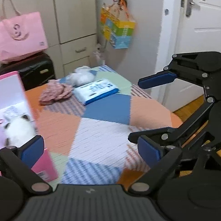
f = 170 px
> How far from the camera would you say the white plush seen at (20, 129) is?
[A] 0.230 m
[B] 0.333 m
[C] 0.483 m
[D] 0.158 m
[B] 0.333 m
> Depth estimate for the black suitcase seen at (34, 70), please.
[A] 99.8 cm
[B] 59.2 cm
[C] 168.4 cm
[A] 99.8 cm
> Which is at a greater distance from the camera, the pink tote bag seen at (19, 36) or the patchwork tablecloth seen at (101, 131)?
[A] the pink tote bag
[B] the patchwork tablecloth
[A] the pink tote bag
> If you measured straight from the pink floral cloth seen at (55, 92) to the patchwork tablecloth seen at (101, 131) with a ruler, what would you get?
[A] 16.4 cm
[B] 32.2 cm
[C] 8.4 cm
[A] 16.4 cm
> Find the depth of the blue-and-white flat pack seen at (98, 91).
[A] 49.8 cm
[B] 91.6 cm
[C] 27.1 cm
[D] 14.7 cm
[A] 49.8 cm
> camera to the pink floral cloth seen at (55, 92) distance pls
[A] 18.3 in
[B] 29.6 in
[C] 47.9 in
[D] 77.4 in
[A] 18.3 in
